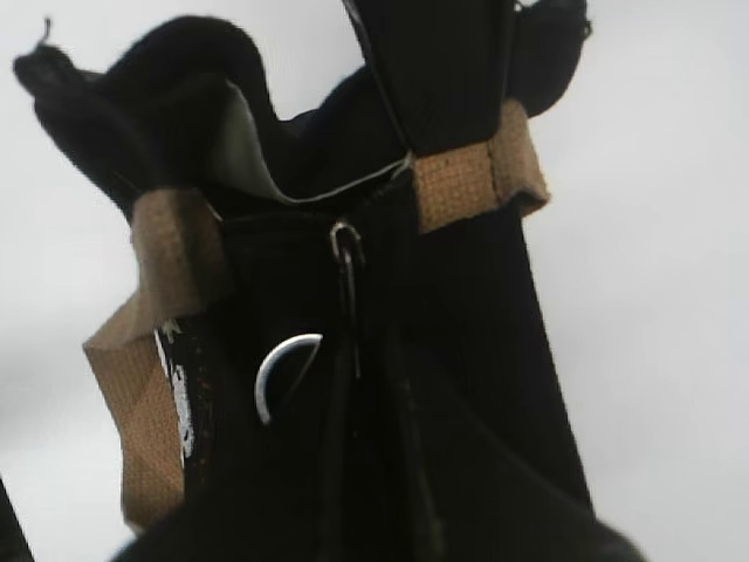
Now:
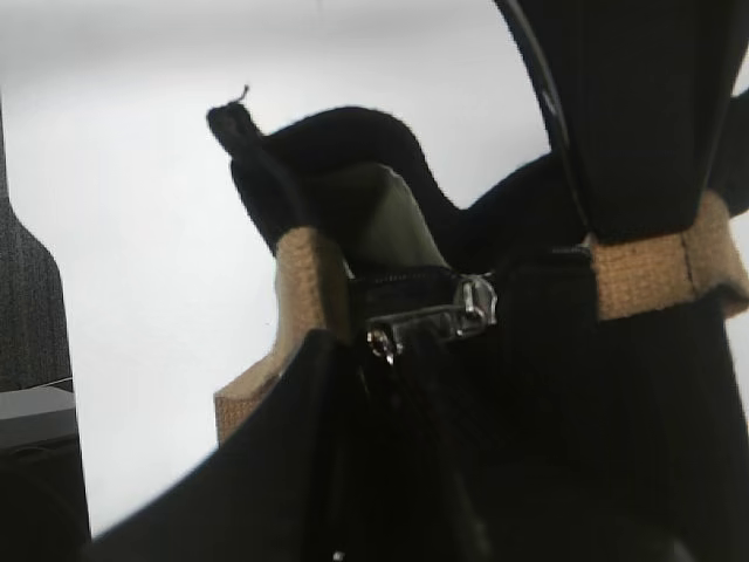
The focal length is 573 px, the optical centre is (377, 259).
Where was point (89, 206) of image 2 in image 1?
out of view
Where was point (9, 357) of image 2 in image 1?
out of view
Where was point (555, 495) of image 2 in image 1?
on the gripper
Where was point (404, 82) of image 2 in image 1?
out of view
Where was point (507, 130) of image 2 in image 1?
out of view
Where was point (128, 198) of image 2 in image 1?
out of view
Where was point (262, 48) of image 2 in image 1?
out of view
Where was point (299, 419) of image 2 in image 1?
on the gripper
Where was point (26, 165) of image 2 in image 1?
out of view
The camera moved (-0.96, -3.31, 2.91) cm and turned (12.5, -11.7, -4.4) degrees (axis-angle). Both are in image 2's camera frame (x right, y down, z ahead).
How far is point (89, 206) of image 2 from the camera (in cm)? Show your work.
Same point in image 1: out of view, so can't triangulate
Depth by eye ~ 34.2 cm
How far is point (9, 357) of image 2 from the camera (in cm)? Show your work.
Same point in image 1: out of view, so can't triangulate
Depth by eye ~ 125.2 cm
